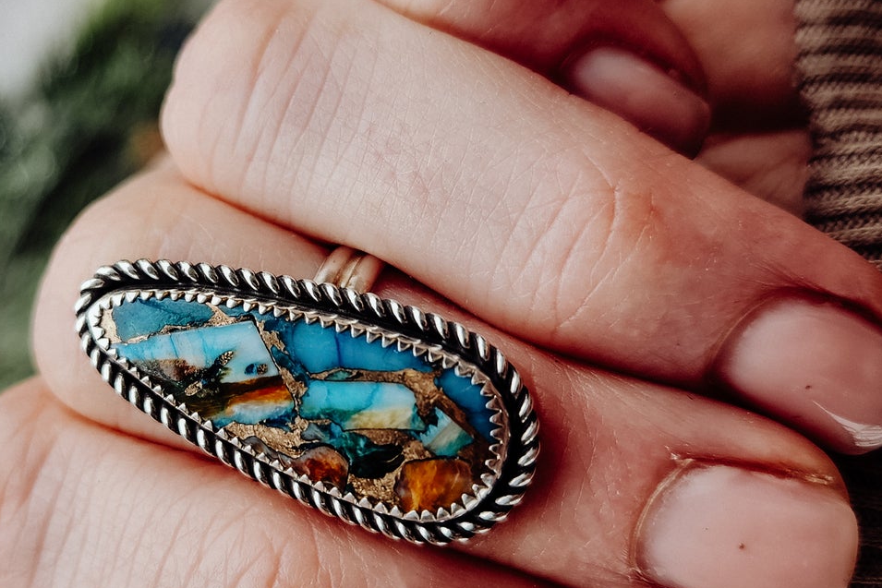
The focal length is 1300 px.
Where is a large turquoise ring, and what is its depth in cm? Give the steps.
Location: (321, 391)
Edge pixels: (81, 299), (534, 475)
Apparent span = √((534 − 81)² + (475 − 299)²) = 486 px
Real span ≈ 3.6 cm
Depth = focal length × real span ÷ apparent span = 1300 × 3.6 ÷ 486 = 9.6 cm
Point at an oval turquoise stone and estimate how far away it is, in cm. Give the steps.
Location: (316, 396)
Edge pixels: (100, 317), (489, 463)
Apparent span = √((489 − 100)² + (463 − 317)²) = 415 px
Real span ≈ 3.1 cm
Depth = focal length × real span ÷ apparent span = 1300 × 3.1 ÷ 415 = 9.7 cm
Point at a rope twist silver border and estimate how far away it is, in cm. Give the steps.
Location: (364, 319)
Edge pixels: (79, 295), (532, 471)
Apparent span = √((532 − 79)² + (471 − 295)²) = 486 px
Real span ≈ 3.6 cm
Depth = focal length × real span ÷ apparent span = 1300 × 3.6 ÷ 486 = 9.6 cm
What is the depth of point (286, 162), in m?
0.106
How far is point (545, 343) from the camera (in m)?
0.101
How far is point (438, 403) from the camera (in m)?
0.095
